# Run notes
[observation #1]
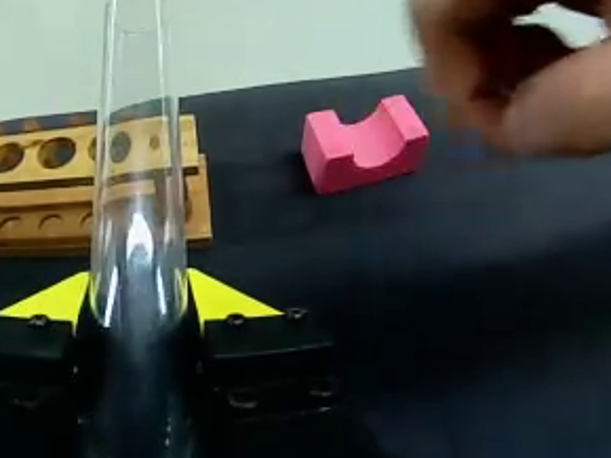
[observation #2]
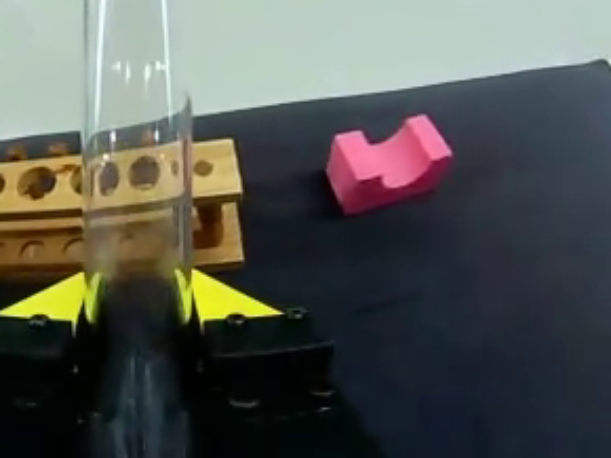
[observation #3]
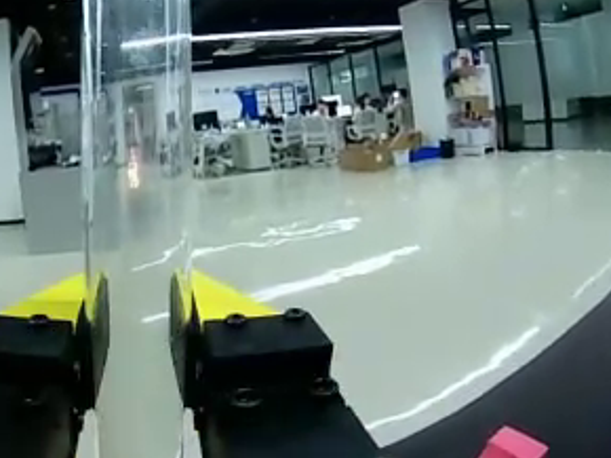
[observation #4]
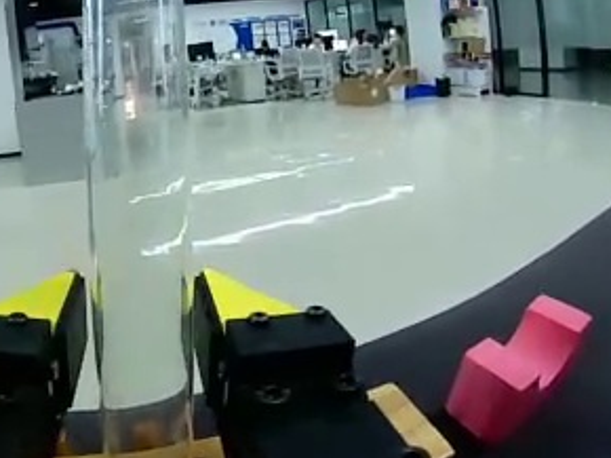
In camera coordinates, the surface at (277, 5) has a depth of 206.6 in.
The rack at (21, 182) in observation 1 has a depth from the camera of 7.6 in.
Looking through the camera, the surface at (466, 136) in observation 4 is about 160.9 in away.
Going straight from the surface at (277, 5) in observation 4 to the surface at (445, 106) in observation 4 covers 101.9 in.
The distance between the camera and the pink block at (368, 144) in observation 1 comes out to 12.0 in.
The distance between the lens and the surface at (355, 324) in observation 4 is 65.3 in.
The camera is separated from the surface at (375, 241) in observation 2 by 11.9 in.
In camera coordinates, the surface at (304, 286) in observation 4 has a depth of 76.0 in.
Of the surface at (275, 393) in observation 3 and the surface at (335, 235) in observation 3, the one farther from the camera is the surface at (335, 235) in observation 3.
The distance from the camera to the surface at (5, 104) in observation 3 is 155.8 in.
